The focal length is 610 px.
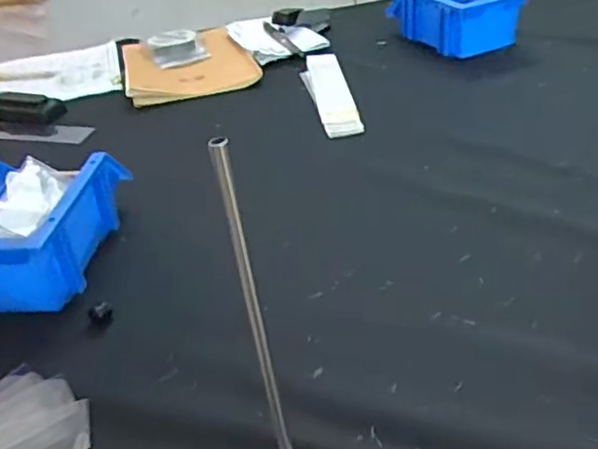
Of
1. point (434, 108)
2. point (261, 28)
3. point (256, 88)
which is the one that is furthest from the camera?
point (261, 28)

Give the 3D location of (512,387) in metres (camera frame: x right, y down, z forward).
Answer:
(0.140, 0.107, 0.403)

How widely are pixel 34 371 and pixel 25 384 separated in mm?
15

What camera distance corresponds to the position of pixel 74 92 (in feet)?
2.80

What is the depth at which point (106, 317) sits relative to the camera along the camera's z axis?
0.48m

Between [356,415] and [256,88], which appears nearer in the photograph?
[356,415]

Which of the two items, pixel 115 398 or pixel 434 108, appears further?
pixel 434 108

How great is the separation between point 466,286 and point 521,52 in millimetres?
488

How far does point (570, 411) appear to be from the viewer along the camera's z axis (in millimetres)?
383

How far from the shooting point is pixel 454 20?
825mm

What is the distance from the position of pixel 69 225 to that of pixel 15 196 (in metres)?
0.08

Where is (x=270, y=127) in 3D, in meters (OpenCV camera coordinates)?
(-0.034, -0.118, 0.743)

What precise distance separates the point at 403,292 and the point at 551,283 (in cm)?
11.5

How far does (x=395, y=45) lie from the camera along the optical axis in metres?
0.92

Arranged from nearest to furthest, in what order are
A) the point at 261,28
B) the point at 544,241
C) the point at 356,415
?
1. the point at 356,415
2. the point at 544,241
3. the point at 261,28

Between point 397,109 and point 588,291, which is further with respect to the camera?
point 397,109

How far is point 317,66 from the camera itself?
33.93 inches

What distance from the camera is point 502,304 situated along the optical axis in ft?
1.53

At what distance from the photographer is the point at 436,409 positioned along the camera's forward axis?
397 millimetres

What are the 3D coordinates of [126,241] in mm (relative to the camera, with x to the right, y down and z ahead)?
(-160, 16, 568)

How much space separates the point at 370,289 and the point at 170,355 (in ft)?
0.53

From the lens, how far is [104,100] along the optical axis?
2.760 ft

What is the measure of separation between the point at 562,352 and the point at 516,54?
0.54 meters
